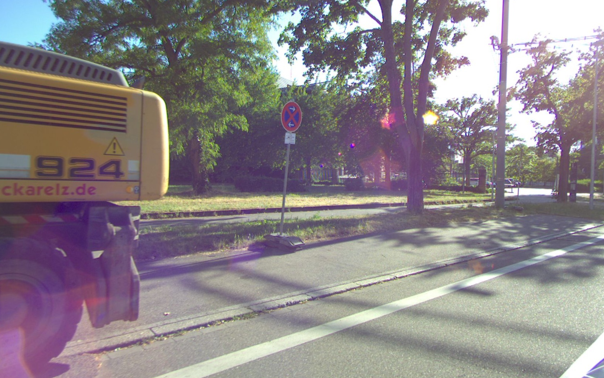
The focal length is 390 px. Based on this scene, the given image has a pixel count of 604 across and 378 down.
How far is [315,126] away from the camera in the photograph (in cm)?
3645

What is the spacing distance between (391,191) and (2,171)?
25106 millimetres

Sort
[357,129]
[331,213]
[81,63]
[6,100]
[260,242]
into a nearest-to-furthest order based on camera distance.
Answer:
[6,100], [81,63], [260,242], [331,213], [357,129]

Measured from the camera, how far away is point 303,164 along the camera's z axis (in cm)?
4340

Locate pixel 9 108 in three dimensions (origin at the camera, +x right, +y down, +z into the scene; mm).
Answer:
(-2200, -585, 2806)

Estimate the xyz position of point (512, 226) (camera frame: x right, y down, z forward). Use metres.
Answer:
(6.96, 1.18, 13.14)

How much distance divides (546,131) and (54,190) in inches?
1194

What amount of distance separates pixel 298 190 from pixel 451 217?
11.7 m

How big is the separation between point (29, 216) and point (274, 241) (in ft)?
16.5

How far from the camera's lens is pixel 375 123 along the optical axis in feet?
110

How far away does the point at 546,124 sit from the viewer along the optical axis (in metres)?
27.7

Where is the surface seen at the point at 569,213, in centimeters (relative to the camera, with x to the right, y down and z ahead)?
(1237, 107, 1843)

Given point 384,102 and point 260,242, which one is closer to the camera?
point 260,242

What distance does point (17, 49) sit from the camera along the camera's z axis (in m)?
3.13

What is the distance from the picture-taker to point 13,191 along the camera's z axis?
2.87 m

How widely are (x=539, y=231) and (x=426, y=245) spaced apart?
219 inches

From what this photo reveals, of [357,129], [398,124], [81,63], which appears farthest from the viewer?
[357,129]

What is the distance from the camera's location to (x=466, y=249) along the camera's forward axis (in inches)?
351

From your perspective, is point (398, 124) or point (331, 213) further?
point (398, 124)

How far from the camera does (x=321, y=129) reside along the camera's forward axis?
36.7 m

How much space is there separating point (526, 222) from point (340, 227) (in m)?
8.34

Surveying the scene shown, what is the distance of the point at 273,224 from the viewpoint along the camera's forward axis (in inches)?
376
